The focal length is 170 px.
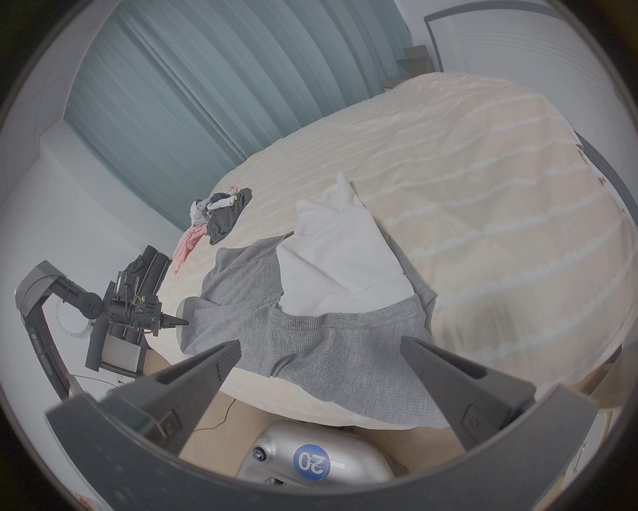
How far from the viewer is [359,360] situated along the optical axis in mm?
182

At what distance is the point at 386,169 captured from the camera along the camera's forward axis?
0.36 meters

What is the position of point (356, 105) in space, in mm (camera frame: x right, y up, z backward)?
(248, 965, -877)

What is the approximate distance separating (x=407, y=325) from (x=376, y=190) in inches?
10.82

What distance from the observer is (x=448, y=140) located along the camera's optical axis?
0.30 m

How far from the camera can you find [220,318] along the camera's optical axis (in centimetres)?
34.4

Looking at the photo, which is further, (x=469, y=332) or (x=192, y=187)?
(x=192, y=187)

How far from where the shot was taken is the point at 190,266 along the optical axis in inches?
25.98

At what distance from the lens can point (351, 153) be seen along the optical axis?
1.619 feet

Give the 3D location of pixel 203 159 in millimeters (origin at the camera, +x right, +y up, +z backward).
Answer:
(-1165, 975, -1405)

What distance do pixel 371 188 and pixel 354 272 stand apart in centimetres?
21.5

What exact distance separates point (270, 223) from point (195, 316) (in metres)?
0.34

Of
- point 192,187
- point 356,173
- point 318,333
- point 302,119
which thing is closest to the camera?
point 318,333

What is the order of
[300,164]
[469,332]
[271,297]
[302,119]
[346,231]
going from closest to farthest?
1. [469,332]
2. [346,231]
3. [271,297]
4. [300,164]
5. [302,119]

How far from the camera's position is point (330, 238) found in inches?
11.06

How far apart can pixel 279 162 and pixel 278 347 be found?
2.753 feet

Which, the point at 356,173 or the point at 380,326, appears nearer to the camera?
the point at 380,326

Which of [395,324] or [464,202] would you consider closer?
[395,324]

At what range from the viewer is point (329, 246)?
0.908ft

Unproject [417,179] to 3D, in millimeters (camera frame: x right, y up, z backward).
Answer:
(201, 154, -302)

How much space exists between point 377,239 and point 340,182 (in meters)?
0.18

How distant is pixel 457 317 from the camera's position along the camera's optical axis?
16.4cm

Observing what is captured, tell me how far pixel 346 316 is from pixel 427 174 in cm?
31.7
